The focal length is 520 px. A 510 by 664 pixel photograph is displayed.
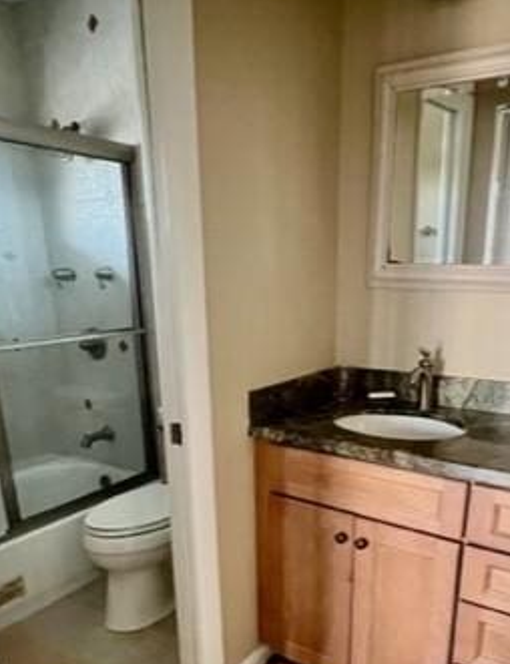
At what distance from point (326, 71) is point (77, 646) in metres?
2.20

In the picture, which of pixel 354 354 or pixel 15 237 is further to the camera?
pixel 15 237

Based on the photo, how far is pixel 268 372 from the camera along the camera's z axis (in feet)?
5.49

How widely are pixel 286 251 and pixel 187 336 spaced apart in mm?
500

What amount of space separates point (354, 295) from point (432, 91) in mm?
703

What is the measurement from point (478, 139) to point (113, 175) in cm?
174

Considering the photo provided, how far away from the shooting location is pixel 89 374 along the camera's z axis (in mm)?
2937

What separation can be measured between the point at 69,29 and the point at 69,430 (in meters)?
1.92

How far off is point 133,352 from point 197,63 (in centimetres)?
169

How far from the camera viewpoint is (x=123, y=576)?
1.97 metres

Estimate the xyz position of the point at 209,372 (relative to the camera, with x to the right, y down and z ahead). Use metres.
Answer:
(-0.11, 0.12, 1.45)

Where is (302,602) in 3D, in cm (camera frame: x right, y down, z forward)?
(16, 89, 160)

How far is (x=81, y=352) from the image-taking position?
2.91 m

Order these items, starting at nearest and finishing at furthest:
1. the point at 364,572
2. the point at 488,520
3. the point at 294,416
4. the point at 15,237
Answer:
the point at 488,520, the point at 364,572, the point at 294,416, the point at 15,237

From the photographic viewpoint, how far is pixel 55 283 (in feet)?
9.78

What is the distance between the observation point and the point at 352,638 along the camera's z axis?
1.49m

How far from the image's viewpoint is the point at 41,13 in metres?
2.79

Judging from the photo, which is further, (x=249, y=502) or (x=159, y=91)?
(x=249, y=502)

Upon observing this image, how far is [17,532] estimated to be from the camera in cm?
222

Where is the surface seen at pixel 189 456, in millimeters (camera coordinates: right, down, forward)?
(-169, 350, 1419)

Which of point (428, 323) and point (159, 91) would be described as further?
point (428, 323)

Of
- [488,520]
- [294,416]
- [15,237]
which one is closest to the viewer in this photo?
[488,520]

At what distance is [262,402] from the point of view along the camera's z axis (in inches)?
64.7
